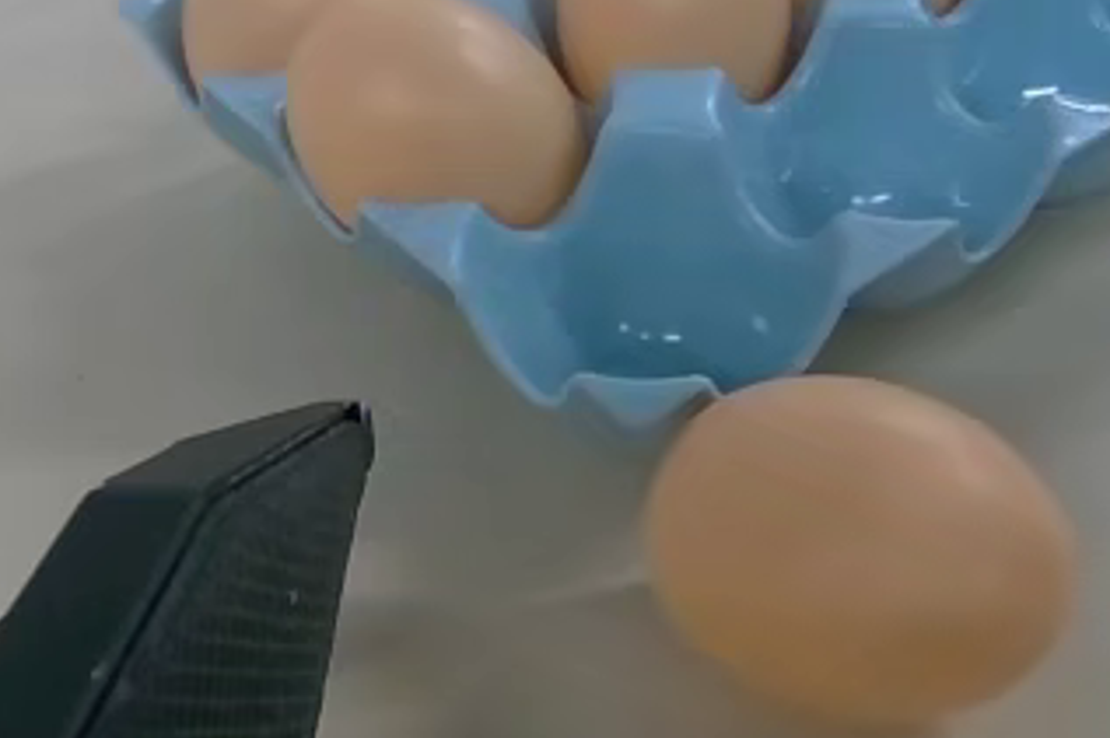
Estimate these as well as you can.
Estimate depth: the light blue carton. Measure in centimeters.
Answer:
approx. 19.3 cm
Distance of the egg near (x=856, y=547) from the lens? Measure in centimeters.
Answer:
approx. 14.0 cm
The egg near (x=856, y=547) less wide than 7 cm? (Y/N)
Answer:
Y
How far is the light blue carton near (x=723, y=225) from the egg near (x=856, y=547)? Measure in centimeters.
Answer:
approx. 6.7 cm
